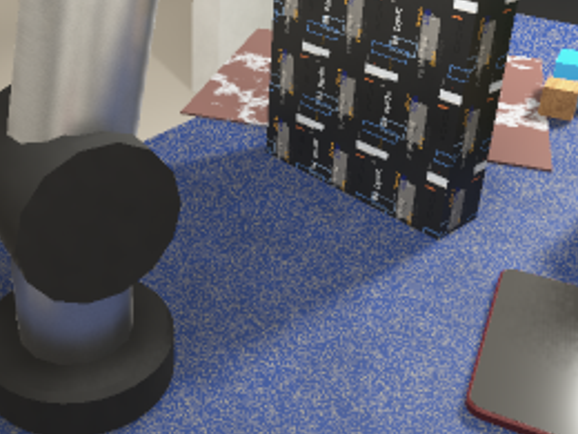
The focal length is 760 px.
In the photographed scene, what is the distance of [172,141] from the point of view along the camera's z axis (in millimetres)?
779

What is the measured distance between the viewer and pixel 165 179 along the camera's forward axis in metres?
0.402

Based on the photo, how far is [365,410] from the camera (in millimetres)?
494

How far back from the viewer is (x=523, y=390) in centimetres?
51.2

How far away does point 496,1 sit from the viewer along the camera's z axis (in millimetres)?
571

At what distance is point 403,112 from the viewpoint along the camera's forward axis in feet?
2.081

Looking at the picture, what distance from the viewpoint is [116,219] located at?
1.293 ft

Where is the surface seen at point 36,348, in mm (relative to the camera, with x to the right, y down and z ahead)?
(-150, 78, 446)

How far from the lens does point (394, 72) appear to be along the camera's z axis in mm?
625

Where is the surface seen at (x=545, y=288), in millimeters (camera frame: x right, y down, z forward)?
(179, 47, 603)
